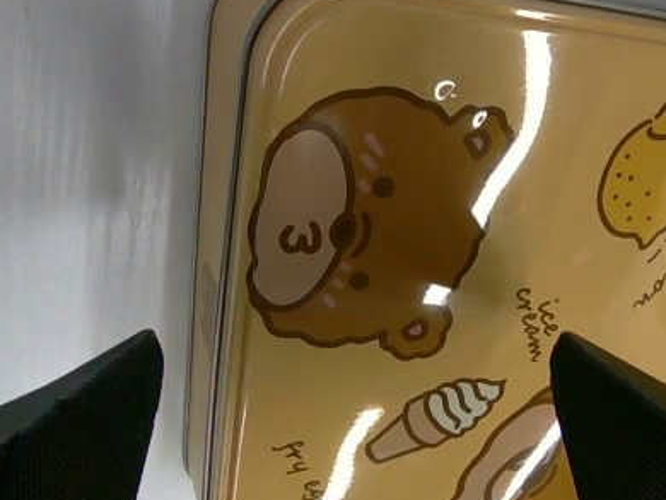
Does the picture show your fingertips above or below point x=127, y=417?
above
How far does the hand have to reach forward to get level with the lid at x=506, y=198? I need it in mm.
21
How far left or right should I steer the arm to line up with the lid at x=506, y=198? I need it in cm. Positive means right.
3.2
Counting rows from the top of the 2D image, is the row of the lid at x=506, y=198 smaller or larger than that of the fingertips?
smaller
